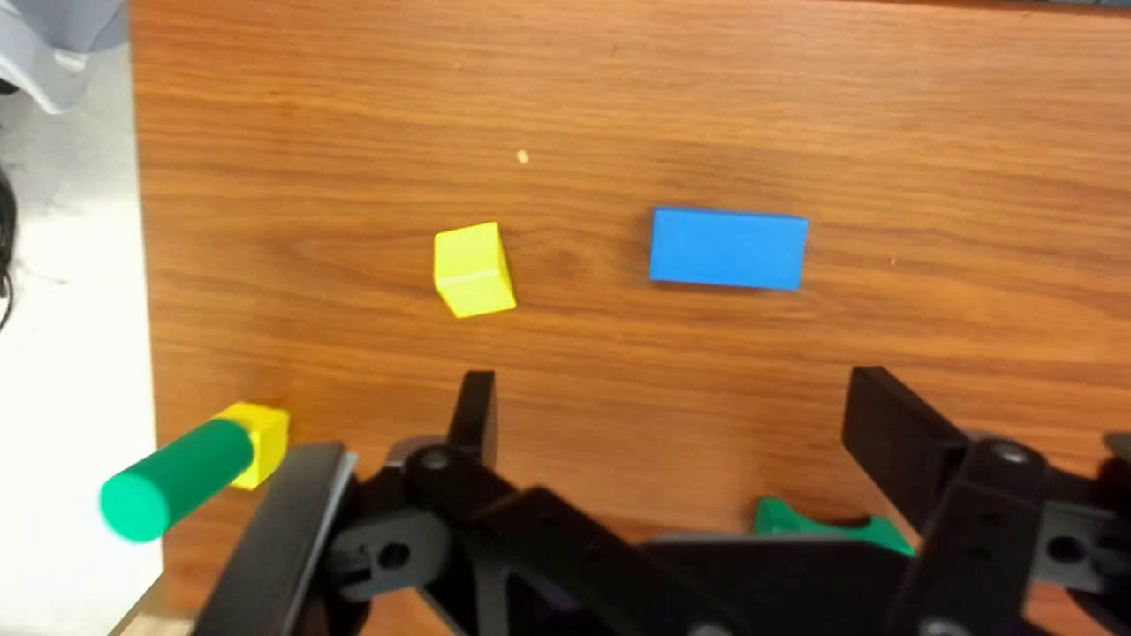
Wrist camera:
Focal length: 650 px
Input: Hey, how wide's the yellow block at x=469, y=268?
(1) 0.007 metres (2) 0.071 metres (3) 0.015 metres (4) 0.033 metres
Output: (4)
